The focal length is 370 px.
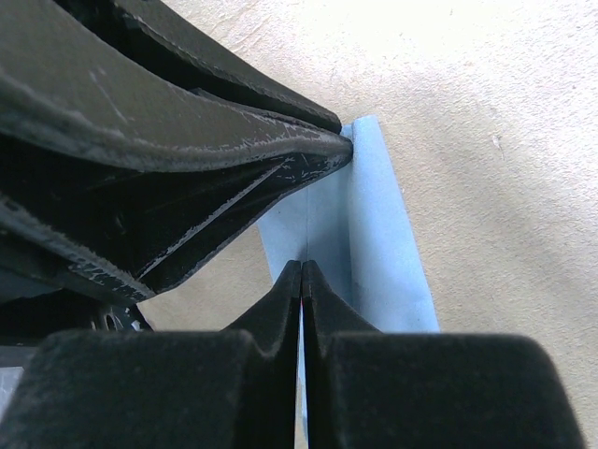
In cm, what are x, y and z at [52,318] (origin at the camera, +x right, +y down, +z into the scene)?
(-6.3, 2.2, 9.1)

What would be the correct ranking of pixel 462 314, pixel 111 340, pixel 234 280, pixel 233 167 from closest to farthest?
pixel 111 340 → pixel 233 167 → pixel 462 314 → pixel 234 280

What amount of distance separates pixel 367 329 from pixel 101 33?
76 millimetres

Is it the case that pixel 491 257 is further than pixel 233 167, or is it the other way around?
pixel 491 257

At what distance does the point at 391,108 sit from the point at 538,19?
49mm

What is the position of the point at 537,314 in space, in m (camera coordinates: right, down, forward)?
(0.079, 0.029, 0.123)

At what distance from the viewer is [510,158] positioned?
11.8 centimetres

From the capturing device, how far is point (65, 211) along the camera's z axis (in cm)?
5.8

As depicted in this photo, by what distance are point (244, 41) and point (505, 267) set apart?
0.131m

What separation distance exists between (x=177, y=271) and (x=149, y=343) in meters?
0.079

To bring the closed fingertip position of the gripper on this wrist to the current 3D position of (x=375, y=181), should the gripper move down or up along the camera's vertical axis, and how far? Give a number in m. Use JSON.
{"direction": "up", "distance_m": 0.033}

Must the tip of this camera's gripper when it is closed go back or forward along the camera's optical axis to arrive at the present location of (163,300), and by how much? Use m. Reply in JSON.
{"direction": "forward", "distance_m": 0.042}

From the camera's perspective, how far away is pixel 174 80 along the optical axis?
77 millimetres

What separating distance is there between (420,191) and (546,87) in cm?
4.8

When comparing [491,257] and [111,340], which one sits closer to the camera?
[111,340]

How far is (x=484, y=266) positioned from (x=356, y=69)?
8.3 centimetres

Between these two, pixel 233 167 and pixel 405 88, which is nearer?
pixel 233 167

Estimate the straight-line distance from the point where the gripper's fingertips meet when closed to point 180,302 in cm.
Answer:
7.6

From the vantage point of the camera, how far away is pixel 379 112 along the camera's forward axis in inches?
5.18

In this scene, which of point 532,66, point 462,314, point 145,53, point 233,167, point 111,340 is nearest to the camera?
point 111,340

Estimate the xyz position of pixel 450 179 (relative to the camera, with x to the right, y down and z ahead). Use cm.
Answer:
(5.0, -1.7, 12.6)

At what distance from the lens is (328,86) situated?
0.137 m

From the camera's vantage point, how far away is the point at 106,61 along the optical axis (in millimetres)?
50

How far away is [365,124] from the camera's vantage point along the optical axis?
13.0 centimetres

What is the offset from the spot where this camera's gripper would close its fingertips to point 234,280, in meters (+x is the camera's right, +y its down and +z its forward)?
(-0.032, 0.008, 0.021)

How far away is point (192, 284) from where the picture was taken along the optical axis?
18.1 cm

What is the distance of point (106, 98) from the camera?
0.150 feet
